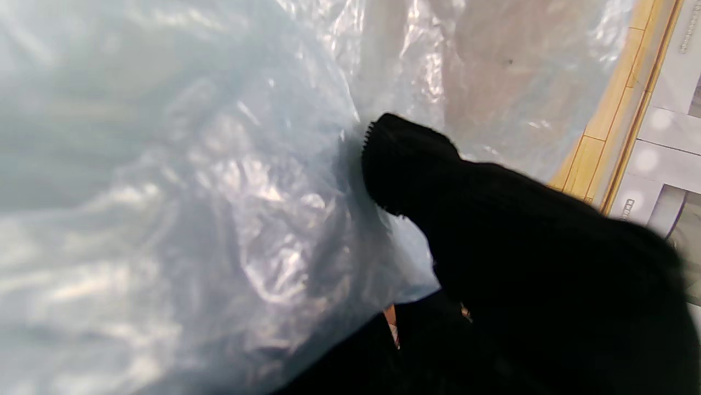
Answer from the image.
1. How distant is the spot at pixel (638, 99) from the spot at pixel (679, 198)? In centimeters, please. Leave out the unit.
13.1
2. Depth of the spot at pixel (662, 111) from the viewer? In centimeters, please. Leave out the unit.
36.0
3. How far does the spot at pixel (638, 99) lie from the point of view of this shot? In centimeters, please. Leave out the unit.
37.3
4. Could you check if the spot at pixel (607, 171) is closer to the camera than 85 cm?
Yes.
